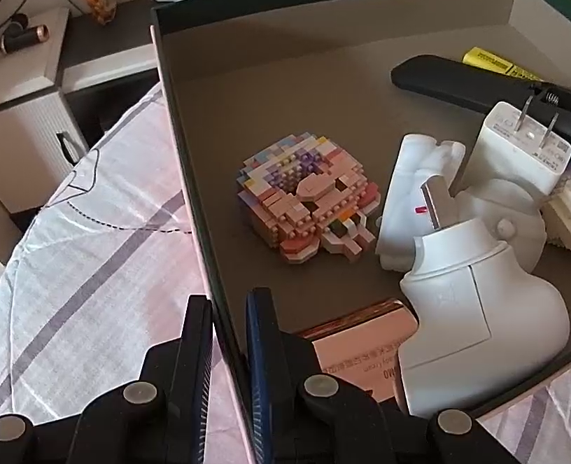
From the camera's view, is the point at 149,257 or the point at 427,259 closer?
the point at 427,259

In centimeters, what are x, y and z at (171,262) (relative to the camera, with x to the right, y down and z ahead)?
(-4.9, 1.4, 18.1)

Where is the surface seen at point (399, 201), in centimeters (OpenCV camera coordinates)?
(4.0, -1.0, 14.5)

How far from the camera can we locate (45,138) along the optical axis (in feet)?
2.739

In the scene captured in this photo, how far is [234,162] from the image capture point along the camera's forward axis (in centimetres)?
20.7

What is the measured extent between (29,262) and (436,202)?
180 mm

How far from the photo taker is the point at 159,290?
0.570 ft

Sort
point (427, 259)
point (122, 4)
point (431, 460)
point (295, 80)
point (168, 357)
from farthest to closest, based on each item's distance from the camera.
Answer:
point (122, 4) → point (295, 80) → point (427, 259) → point (168, 357) → point (431, 460)

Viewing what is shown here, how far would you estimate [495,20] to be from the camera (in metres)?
0.276

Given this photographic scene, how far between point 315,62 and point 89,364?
21.0 centimetres

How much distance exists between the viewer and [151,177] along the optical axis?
0.210 m

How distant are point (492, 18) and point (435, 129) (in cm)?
14.0

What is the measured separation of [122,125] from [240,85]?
0.244 ft

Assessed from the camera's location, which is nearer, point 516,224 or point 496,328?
point 496,328

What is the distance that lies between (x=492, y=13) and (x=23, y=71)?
2.940 feet

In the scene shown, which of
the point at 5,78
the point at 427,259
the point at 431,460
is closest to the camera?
the point at 431,460

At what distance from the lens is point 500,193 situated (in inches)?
5.69

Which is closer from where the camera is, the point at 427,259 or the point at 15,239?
the point at 427,259

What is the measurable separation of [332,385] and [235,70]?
21.4cm

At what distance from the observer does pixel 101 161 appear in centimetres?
21.9

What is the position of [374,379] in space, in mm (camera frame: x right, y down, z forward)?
(24, 40, 110)

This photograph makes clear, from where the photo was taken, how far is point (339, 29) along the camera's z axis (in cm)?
24.9

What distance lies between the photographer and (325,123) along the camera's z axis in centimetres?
22.3
